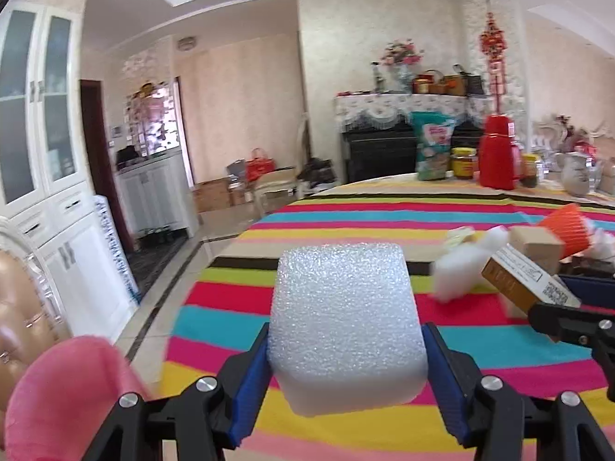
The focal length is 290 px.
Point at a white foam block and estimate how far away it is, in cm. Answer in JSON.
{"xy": [347, 346], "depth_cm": 9.9}
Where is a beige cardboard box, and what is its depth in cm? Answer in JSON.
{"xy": [540, 244], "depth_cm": 25.3}
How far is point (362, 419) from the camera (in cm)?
20.8
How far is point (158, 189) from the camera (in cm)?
254.4
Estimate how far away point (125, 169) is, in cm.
234.6
